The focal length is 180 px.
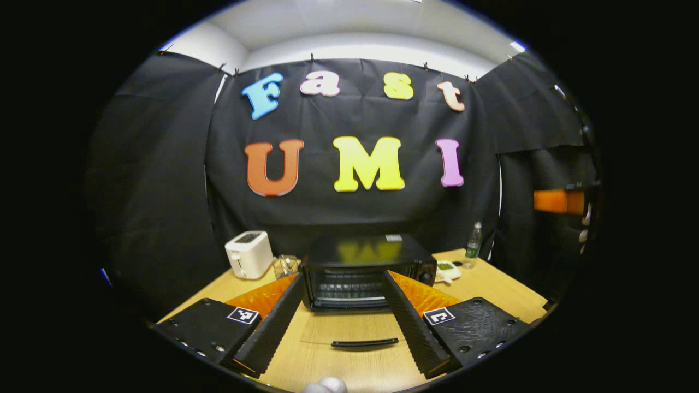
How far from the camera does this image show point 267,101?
2.313 ft

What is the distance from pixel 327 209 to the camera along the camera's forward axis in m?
0.736

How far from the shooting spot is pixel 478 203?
2.463 ft

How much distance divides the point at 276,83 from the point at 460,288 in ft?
4.353

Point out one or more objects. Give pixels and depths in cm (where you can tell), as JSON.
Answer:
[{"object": "wooden table", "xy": [494, 286]}, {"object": "black electric oven", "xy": [360, 267], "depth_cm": 33.4}, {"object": "handle", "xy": [365, 343]}, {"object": "small clear holder", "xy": [285, 266]}, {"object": "white toaster", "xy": [249, 254], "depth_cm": 46.9}]

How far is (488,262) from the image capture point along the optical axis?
2.295ft

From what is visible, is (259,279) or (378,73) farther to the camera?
(378,73)

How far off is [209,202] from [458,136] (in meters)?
1.371

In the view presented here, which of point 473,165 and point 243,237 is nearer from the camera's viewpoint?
point 243,237

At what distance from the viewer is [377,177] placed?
75.9cm

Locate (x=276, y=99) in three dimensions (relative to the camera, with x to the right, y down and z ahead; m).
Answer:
(-0.368, -0.587, 0.708)

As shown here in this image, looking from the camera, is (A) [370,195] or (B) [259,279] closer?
(B) [259,279]

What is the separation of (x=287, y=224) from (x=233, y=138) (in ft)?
1.858

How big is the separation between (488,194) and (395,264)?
801 millimetres

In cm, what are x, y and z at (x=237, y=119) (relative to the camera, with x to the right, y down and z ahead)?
(-57.6, -47.8, 68.9)

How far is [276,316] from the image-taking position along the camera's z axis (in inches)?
2.78

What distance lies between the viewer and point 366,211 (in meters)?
0.745

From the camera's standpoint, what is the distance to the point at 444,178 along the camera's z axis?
75.9cm
